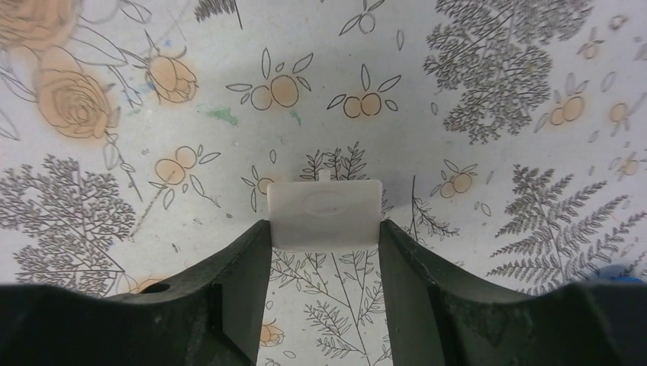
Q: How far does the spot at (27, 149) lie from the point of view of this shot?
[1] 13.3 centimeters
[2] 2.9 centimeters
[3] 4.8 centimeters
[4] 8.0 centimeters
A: [1] 13.3 centimeters
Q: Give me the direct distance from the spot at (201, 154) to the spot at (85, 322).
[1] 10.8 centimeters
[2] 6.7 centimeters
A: [1] 10.8 centimeters
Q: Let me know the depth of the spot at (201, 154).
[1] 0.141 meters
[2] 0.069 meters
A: [1] 0.141 meters
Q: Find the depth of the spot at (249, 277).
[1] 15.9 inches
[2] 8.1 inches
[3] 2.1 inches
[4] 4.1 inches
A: [4] 4.1 inches
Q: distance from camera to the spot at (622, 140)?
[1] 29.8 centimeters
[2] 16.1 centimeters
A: [2] 16.1 centimeters
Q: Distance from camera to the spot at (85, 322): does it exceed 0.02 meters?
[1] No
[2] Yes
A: [2] Yes
